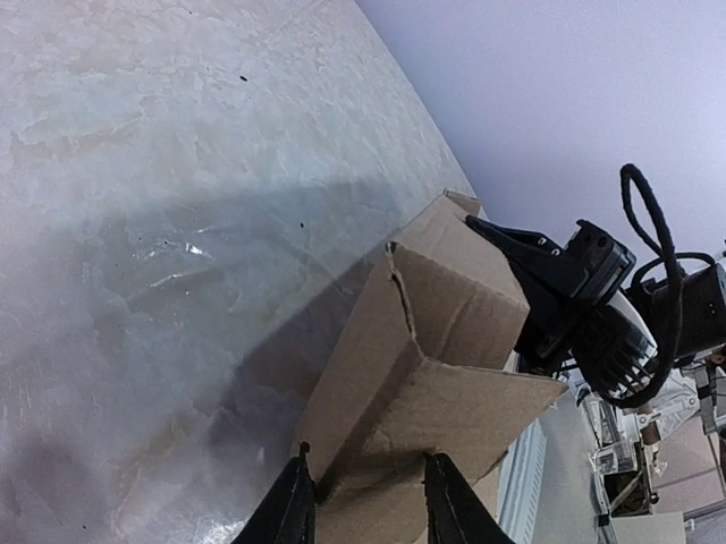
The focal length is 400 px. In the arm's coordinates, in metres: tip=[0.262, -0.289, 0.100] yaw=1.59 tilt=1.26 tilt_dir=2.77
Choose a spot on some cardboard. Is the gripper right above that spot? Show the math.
Cardboard: pixel (414, 384)
Going straight down, the gripper lands at: (351, 472)
Gap right in the image ≈ -0.007 m (measured in the arm's xy plane; from this camera angle, the point appears right of the landing spot)
Gap up in the image ≈ 0.017 m
Image right, in the arm's axes = (cos(yaw), sin(yaw)) = (cos(1.59), sin(1.59)) = (-0.019, 1.000)
Image up, in the arm's axes = (-sin(yaw), cos(yaw)) = (-1.000, -0.019)
Move = gap right × image right + gap up × image up = -0.007 × (-0.019, 1.000) + 0.017 × (-1.000, -0.019) = (-0.017, -0.007) m
Goal = tip + move = (0.262, -0.289) + (-0.017, -0.007) = (0.245, -0.296) m
Distance to move = √((-0.017)² + (-0.007)²) = 0.018 m
Lined up (within 0.02 m)? 0.018 < 0.02, so yes
